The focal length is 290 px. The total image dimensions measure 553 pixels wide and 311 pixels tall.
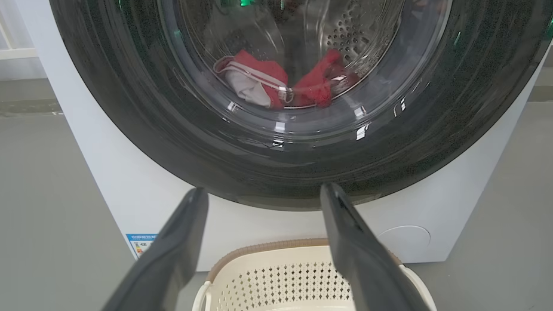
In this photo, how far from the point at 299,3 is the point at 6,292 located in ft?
2.310

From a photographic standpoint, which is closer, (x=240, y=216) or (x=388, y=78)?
(x=388, y=78)

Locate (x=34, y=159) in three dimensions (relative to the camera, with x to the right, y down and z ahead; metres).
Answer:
(-0.723, 0.012, 0.847)

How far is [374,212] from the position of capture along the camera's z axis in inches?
17.88

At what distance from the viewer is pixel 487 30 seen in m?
0.267

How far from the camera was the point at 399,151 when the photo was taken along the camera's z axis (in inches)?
13.38

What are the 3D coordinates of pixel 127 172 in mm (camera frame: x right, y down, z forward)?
(-202, 24, 393)

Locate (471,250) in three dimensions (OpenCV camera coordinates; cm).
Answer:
(38.7, 18.9, 58.2)

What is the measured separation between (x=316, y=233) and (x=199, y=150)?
247 mm

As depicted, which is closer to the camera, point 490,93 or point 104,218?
point 490,93

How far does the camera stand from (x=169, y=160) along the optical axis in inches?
13.73

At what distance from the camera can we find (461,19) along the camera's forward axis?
271 millimetres

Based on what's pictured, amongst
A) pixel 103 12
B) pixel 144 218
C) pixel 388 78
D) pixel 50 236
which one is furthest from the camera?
pixel 50 236

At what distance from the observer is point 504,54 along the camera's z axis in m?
0.273

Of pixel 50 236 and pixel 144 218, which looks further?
pixel 50 236

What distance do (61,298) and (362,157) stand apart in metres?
0.570

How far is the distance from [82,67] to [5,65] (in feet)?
3.812

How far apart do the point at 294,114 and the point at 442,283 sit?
410 millimetres

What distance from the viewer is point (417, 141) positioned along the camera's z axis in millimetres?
331

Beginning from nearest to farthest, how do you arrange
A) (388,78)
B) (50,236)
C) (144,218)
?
(388,78)
(144,218)
(50,236)

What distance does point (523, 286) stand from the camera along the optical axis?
1.695 feet

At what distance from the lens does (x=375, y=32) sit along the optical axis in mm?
352

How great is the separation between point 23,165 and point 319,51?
3.024 feet
